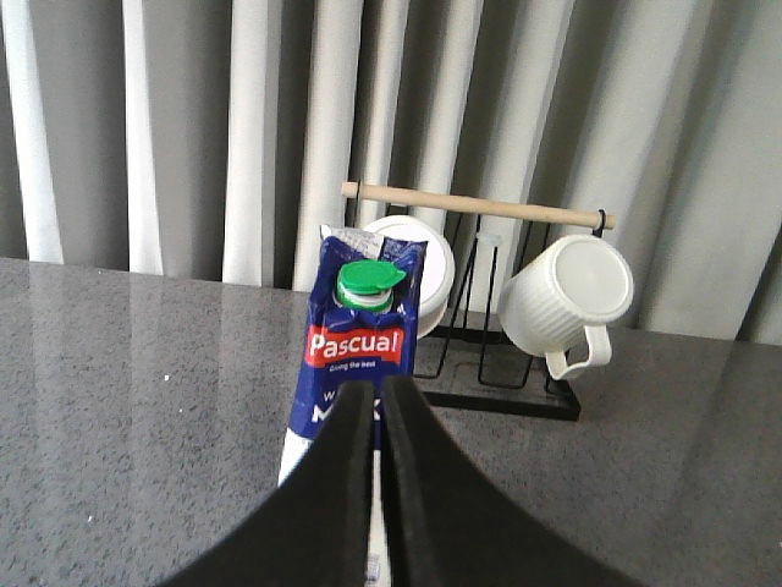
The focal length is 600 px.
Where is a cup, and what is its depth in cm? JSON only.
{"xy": [560, 302], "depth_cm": 46.1}
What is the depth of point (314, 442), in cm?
8.8
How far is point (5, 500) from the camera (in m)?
0.389
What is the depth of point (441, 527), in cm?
6.7
